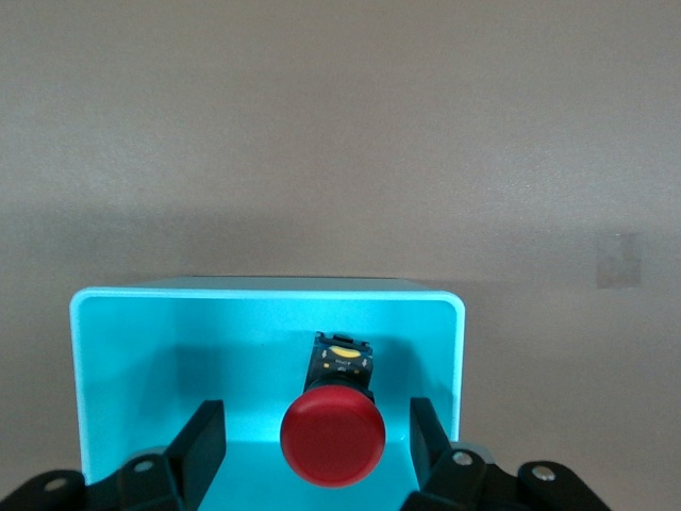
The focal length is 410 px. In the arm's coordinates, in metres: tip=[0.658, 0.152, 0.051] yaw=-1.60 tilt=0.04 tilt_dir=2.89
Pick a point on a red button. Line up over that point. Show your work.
Red button: pixel (331, 435)
Going straight down, the gripper lands at: (317, 416)
Error right in the image ≈ 0.007 m
Error up in the image ≈ 0.004 m
Image right, in the arm's axes = (cos(yaw), sin(yaw)) = (cos(-1.60), sin(-1.60)) = (-0.029, -1.000)
Image up, in the arm's axes = (-sin(yaw), cos(yaw)) = (1.000, -0.029)
Move = error right * image right + error up * image up = 0.007 * (-0.029, -1.000) + 0.004 * (1.000, -0.029) = (0.004, -0.007) m
Goal = tip + move = (0.658, 0.152) + (0.004, -0.007) = (0.662, 0.145) m
Length of the move = sqrt(0.004^2 + (-0.007)^2) = 0.008 m
Lined up already (within 0.02 m)? 0.008 < 0.02, so yes
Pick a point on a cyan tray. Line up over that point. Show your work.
Cyan tray: pixel (266, 308)
Going straight down, the gripper lands at: (317, 416)
Error right in the image ≈ -0.030 m
Error up in the image ≈ 0.030 m
Image right, in the arm's axes = (cos(yaw), sin(yaw)) = (cos(-1.60), sin(-1.60)) = (-0.029, -1.000)
Image up, in the arm's axes = (-sin(yaw), cos(yaw)) = (1.000, -0.029)
Move = error right * image right + error up * image up = -0.030 * (-0.029, -1.000) + 0.030 * (1.000, -0.029) = (0.031, 0.029) m
Goal = tip + move = (0.658, 0.152) + (0.031, 0.029) = (0.689, 0.181) m
Length of the move = sqrt(0.031^2 + 0.029^2) = 0.042 m
Lined up already (within 0.02 m)? 0.042 >= 0.02, so no
